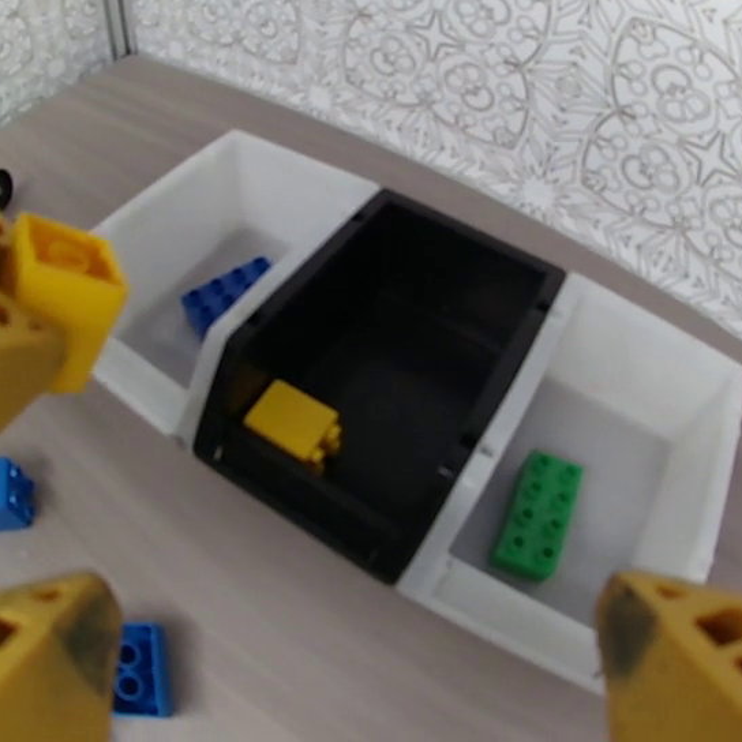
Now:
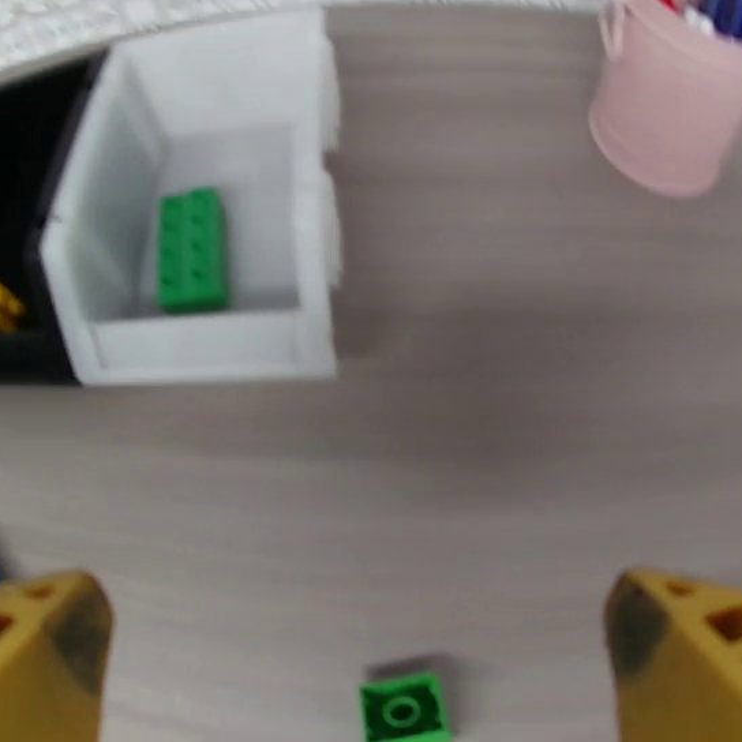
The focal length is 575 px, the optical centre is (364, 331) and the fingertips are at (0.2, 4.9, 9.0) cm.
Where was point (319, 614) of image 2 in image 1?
out of view
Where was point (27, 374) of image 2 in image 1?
[335, 539]
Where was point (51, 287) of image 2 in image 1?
[444, 508]
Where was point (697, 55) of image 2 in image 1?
out of view
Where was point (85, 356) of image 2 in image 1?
[426, 577]
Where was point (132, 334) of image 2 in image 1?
[486, 589]
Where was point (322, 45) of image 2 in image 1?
[740, 411]
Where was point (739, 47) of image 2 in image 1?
out of view
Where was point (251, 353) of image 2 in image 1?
[569, 658]
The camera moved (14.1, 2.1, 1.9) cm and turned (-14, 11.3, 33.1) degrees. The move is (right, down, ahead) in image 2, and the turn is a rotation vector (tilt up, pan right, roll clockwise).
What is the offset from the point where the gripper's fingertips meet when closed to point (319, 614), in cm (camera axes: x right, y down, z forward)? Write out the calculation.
Same point in image 1: out of view, so can't triangulate
Depth by eye ~ 21.7 cm
Right of the camera ~ -1.9 cm
Down from the camera ~ 11.8 cm
Offset = (right, down, depth) - fingertips = (-1.9, 11.8, 21.7) - (0.2, 4.9, 9.0) = (-2.1, 6.9, 12.7) cm
Between the fingers? no
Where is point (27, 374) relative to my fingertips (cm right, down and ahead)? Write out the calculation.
Same point in image 1: (335, 539)
Lens distortion: too large to triangulate
Depth by eye ~ 24.0 cm
Right of the camera ~ -16.3 cm
Down from the camera ~ 2.1 cm
Offset = (right, down, depth) - fingertips = (-16.3, 2.1, 24.0) - (0.2, 4.9, 9.0) = (-16.5, -2.8, 15.0) cm
Between the fingers? no
